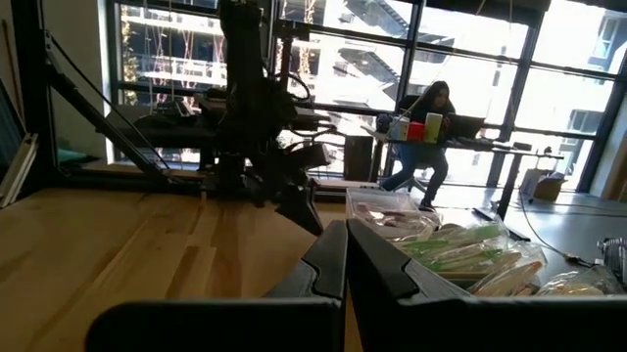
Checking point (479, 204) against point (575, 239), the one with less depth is point (575, 239).
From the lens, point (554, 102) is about 3.99 meters away.
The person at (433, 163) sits 2.79 meters from the camera.
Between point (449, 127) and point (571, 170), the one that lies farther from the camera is point (571, 170).
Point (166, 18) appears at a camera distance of 3.12 meters.
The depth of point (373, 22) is 3.43 meters.
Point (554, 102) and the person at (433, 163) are 2.44 meters apart.
